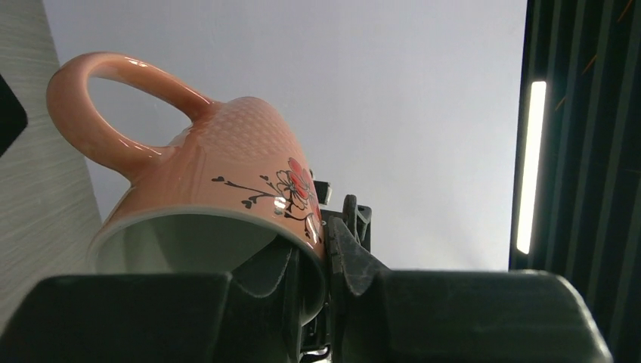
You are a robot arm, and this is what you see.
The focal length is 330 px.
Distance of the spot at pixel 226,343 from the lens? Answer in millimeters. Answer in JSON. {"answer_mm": 39}
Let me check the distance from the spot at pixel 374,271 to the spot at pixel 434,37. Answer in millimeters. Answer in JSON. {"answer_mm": 710}
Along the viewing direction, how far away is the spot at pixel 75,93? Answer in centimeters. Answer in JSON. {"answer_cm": 10.2}
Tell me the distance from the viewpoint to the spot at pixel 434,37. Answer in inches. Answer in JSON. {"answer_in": 26.5}
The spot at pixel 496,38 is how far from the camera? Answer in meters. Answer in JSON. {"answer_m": 0.694}
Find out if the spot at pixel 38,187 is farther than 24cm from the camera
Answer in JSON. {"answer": true}
